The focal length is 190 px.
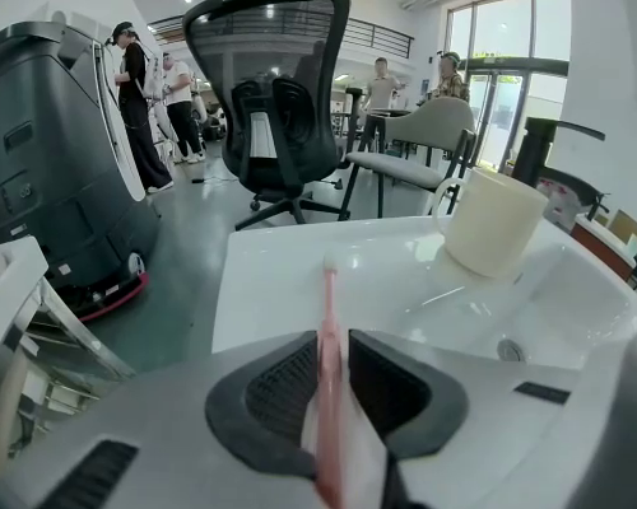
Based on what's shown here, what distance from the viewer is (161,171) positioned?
1.397m

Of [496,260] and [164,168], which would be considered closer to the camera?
[496,260]

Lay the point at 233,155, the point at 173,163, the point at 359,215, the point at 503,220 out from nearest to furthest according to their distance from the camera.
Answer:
the point at 503,220 < the point at 233,155 < the point at 359,215 < the point at 173,163

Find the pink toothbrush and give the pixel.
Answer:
[328,359]

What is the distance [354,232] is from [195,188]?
70.48 inches

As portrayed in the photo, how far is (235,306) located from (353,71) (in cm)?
591.8

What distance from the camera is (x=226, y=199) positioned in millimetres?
1324

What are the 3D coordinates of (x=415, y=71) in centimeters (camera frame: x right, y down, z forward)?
(235.7, -451.0, 318.2)

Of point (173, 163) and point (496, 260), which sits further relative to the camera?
point (173, 163)

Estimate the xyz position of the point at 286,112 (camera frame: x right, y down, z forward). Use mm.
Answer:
(-112, -456, 524)

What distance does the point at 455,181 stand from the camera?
15.1 cm

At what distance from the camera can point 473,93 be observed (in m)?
2.635

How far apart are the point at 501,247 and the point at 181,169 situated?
280.1cm

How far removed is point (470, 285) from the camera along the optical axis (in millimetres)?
144

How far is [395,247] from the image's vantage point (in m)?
0.176

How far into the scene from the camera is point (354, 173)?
35.08 inches

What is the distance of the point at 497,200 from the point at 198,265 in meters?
0.967

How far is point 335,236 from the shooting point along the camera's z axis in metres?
0.187
